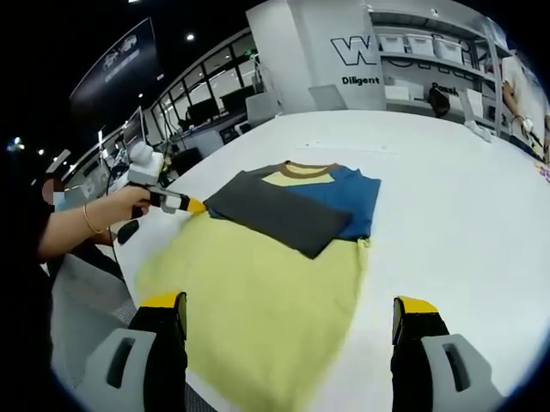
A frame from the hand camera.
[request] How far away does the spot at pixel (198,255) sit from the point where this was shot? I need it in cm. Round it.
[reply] About 27 cm from the camera.
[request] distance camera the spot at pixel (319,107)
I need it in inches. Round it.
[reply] The camera is 66 in from the spot at pixel (319,107).
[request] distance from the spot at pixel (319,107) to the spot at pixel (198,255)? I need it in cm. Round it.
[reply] Around 194 cm, point to point.
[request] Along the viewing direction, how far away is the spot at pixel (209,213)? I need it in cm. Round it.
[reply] Its depth is about 36 cm.
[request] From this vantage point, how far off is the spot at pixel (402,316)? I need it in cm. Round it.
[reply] It's about 7 cm away.
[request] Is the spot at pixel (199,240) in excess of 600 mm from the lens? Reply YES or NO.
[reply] NO
